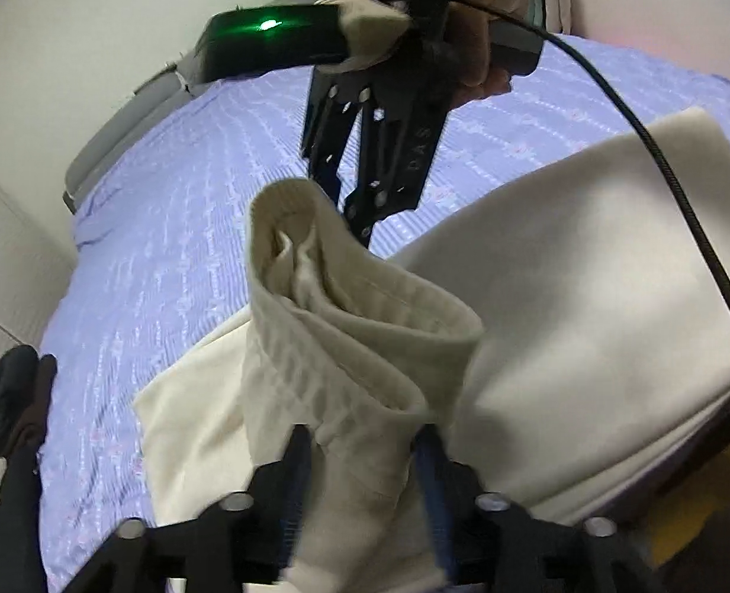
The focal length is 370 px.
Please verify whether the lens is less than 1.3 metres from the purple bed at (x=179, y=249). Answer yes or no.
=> yes
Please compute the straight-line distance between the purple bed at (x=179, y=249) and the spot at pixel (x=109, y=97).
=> roughly 213.1 centimetres
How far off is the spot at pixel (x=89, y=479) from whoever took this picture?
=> roughly 32.6 centimetres
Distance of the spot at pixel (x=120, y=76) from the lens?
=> roughly 162.1 centimetres
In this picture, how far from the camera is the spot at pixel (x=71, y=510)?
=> roughly 31.0 centimetres
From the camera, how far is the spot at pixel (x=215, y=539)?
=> roughly 5.7 centimetres
